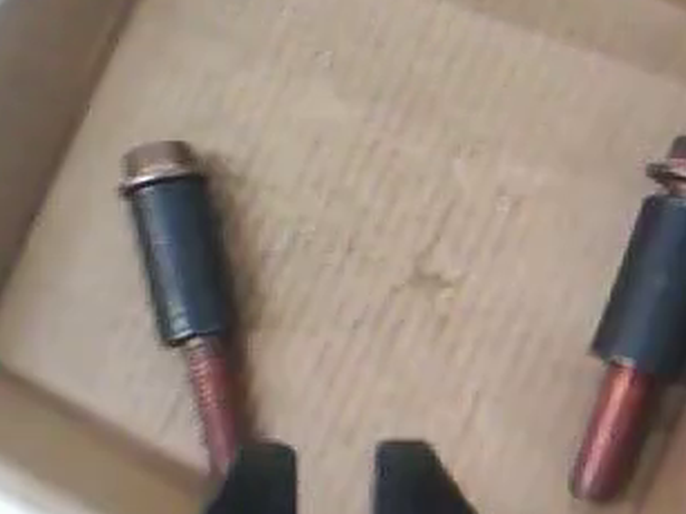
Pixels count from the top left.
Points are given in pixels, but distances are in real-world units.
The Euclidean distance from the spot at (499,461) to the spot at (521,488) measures 0.7 centimeters.
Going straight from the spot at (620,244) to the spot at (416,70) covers 5.9 centimeters.
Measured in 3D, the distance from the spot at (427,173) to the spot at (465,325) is 3.5 centimeters.
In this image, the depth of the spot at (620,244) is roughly 23.1 centimeters.
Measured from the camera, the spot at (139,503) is 21.7 centimeters away.
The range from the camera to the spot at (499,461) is 23.0 centimeters.
